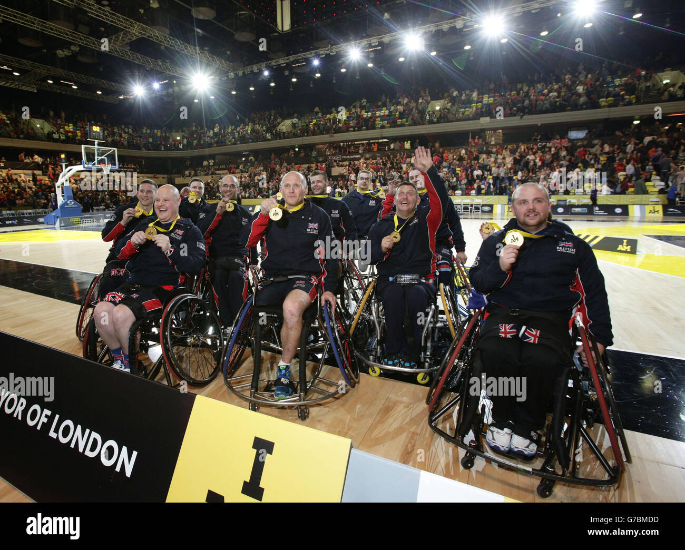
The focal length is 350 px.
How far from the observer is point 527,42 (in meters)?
17.0

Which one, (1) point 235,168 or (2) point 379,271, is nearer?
(2) point 379,271

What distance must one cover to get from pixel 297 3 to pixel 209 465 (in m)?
15.0

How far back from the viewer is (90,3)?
448 inches

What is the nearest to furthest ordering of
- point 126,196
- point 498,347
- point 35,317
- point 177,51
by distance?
1. point 498,347
2. point 35,317
3. point 177,51
4. point 126,196

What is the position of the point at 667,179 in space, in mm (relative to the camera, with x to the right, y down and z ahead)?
(11599, -3415, 12609)

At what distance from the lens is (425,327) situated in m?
2.67

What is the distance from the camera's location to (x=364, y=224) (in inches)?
193

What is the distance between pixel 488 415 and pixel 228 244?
116 inches

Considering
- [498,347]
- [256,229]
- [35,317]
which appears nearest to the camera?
[498,347]

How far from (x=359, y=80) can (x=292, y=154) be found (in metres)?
6.02

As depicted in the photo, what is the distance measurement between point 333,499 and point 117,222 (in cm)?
350

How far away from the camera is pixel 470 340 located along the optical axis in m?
2.22

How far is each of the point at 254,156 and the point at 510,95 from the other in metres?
16.2

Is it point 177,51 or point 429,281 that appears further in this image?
point 177,51

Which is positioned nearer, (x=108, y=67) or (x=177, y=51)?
(x=177, y=51)

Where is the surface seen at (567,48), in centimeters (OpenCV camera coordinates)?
(1064, -1072, 1669)

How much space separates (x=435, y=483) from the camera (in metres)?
0.93

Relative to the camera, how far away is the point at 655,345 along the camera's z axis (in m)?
3.13

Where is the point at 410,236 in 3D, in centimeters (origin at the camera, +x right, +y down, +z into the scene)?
(57, -32, 296)

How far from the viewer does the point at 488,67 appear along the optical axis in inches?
732

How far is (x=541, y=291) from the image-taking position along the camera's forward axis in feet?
6.37

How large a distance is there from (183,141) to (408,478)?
3001 cm
